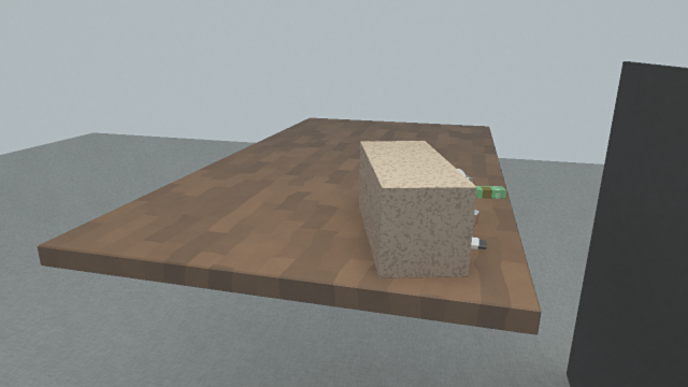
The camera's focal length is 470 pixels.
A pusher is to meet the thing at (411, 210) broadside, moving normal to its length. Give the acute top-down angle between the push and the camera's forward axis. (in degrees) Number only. 87
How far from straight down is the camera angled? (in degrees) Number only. 72
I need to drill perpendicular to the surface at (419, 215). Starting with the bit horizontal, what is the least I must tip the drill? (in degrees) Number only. 0
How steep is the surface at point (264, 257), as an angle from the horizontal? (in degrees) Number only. 0
